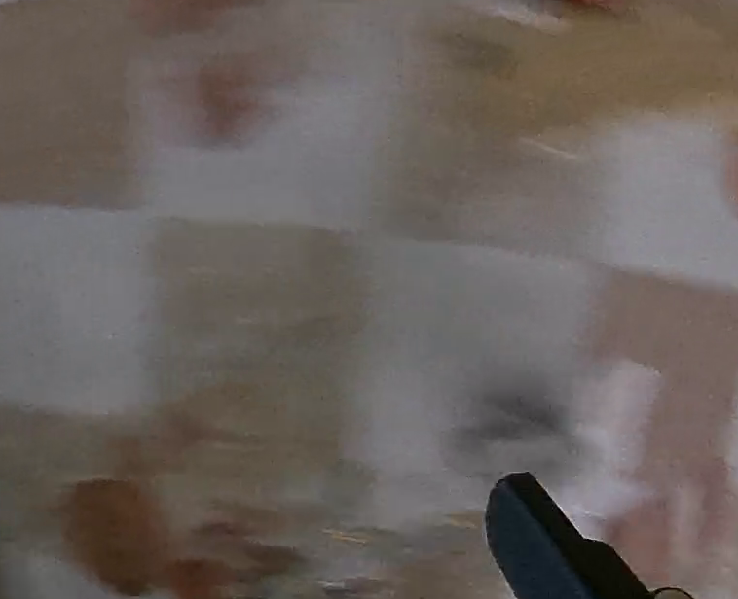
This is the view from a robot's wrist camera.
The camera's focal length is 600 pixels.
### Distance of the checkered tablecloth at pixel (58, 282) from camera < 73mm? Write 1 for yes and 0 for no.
0

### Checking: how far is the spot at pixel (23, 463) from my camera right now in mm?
173mm.

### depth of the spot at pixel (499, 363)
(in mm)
161mm.

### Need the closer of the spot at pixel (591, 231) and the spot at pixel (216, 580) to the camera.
The spot at pixel (591, 231).

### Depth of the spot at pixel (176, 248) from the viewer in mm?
156mm.

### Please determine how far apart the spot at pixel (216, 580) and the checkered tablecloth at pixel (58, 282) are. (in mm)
110mm.

